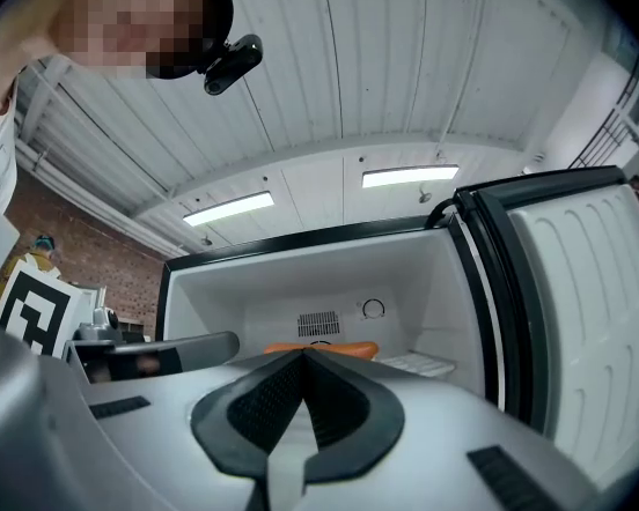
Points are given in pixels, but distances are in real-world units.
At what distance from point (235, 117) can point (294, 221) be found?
1853mm

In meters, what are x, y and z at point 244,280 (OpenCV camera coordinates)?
(-0.112, 0.037, 0.245)

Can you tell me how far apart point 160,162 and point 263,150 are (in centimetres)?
119.0

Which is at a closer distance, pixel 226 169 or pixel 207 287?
pixel 207 287

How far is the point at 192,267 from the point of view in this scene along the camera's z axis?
0.683 ft

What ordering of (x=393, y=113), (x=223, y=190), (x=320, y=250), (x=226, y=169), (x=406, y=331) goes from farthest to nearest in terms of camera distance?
(x=223, y=190) > (x=226, y=169) > (x=393, y=113) > (x=406, y=331) > (x=320, y=250)

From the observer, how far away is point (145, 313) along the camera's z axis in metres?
1.90

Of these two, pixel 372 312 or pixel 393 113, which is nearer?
pixel 372 312

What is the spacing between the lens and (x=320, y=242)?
204 mm

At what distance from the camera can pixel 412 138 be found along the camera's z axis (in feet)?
5.19

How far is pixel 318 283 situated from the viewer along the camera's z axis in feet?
0.96

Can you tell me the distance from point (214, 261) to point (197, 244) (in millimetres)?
3708

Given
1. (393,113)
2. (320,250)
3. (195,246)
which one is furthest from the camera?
(195,246)

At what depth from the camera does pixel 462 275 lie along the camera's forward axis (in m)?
0.18

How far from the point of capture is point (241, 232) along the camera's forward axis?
3004 millimetres

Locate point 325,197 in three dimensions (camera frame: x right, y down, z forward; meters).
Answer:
(0.099, -0.850, 2.486)

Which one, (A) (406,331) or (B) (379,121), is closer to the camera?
(A) (406,331)

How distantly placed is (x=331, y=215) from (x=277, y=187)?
1091 millimetres

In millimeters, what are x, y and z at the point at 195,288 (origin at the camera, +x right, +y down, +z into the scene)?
(-192, 50, 229)

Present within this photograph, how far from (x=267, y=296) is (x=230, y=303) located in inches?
3.13

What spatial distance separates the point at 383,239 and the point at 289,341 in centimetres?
28.1

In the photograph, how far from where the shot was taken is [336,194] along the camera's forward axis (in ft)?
8.10

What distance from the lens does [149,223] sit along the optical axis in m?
2.15
